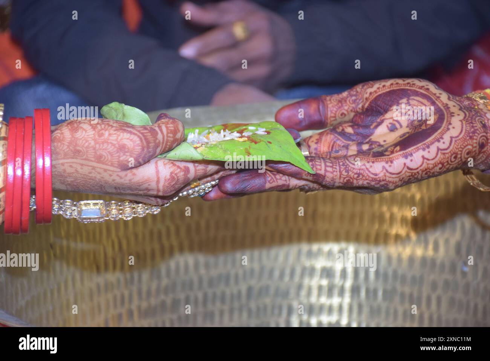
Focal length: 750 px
Question: How long is the red bangle at <17, 176> physically?
a: 6.6 cm b: 22.9 cm c: 3.6 cm d: 12.3 cm
Answer: a: 6.6 cm

Question: Please determine how far apart the green betel leaf at <239, 143> and the red bangle at <17, 176> are.
a: 6.3 cm b: 13.5 cm
Answer: b: 13.5 cm

